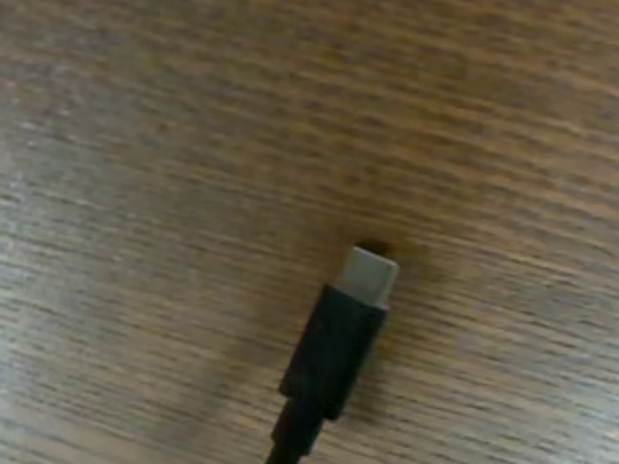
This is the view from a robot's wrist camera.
Range to the spot at pixel (404,440)? Answer: Approx. 4.3 in
Which sits further from the lens, the spot at pixel (535,65) or the spot at pixel (159,282)? Answer: The spot at pixel (159,282)
what is distance of the spot at pixel (581,450) to the camera Answer: Approx. 4.0 in
I need the depth offset of the spot at pixel (45,288) relative to the spot at pixel (567,171), please. Answer: Approx. 0.9 in
What's the camera's distance to the spot at pixel (163,390)? Answer: Approx. 4.6 in
What is the direct line distance between the spot at pixel (581,450) and the spot at pixel (535,65)? Answer: Approx. 2.4 in
